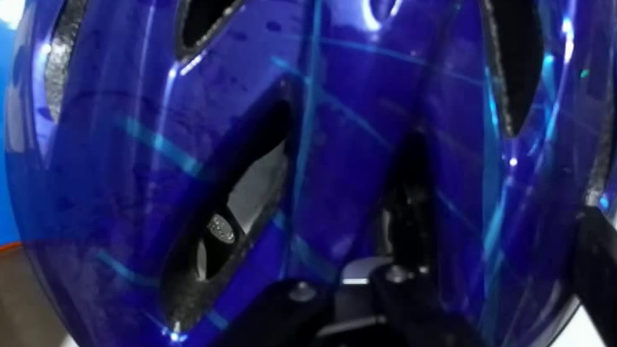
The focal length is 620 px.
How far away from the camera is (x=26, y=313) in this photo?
36.3 centimetres

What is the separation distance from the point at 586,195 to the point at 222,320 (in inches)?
3.41

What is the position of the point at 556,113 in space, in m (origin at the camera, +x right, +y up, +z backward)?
(0.053, 0.013, -0.128)

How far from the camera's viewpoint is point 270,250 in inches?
5.14

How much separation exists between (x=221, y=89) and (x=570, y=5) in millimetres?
76

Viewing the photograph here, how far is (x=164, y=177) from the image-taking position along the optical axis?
12.8cm

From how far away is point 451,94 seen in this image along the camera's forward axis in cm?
12.3

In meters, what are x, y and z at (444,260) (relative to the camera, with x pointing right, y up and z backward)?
(0.029, -0.018, -0.129)

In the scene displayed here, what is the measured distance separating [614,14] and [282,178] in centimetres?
8.3

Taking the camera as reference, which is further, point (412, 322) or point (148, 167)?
point (148, 167)

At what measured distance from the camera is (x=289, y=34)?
123 millimetres

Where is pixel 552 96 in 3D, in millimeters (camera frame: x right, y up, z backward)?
(52, 16, -127)

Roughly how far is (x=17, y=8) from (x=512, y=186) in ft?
0.817

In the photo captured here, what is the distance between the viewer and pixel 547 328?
146mm

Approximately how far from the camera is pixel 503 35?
0.130 m

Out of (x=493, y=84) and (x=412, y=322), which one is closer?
(x=412, y=322)

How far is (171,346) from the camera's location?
137mm

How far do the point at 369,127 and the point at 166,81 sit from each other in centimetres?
4.1

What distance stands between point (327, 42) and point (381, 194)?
0.108 ft

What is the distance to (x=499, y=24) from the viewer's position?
130 millimetres

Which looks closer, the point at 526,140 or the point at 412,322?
the point at 412,322
